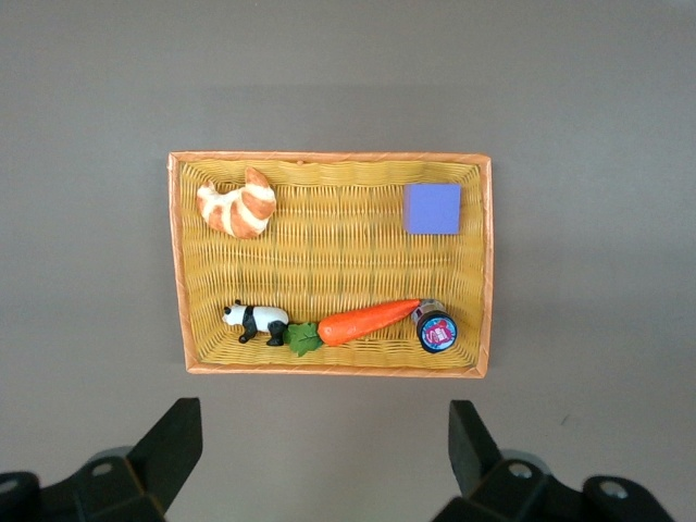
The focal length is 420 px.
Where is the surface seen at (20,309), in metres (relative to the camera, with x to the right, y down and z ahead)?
(-0.483, 0.064, 0.609)

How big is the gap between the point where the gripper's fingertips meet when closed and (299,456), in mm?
530

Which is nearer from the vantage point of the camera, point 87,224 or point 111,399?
point 87,224

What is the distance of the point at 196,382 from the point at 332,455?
0.232m

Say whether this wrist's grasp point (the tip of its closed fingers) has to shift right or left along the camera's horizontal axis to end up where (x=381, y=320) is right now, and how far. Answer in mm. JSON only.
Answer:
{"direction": "right", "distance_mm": 51}

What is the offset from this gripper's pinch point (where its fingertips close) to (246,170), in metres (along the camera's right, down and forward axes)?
(-0.123, -0.184, 0.371)

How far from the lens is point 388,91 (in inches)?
21.98

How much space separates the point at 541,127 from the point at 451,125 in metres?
0.120

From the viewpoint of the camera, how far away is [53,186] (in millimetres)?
582

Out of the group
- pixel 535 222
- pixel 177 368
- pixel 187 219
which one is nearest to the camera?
pixel 187 219

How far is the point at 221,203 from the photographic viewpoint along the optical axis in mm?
539

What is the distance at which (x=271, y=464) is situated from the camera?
641mm

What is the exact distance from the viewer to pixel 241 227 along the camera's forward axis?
541 millimetres

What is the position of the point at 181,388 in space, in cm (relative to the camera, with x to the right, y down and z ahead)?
(-25.4, 18.3, 62.4)

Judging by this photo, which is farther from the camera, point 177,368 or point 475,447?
point 177,368

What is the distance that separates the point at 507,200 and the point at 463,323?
0.587ft

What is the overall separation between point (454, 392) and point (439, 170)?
321 mm

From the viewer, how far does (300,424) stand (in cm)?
63.1

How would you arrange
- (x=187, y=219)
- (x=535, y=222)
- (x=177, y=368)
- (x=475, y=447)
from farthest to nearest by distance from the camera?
1. (x=177, y=368)
2. (x=535, y=222)
3. (x=187, y=219)
4. (x=475, y=447)

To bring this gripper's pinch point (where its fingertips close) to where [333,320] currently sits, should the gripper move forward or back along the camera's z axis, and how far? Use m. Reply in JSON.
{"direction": "forward", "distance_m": 0.409}

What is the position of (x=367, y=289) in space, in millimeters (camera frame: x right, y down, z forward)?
(22, 34, 592)

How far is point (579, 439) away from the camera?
2.063ft

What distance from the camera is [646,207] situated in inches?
22.69

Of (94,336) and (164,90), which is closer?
(164,90)

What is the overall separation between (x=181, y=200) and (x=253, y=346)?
0.216m

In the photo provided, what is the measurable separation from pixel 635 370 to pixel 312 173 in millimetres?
544

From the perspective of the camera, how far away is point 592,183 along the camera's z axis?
0.572 meters
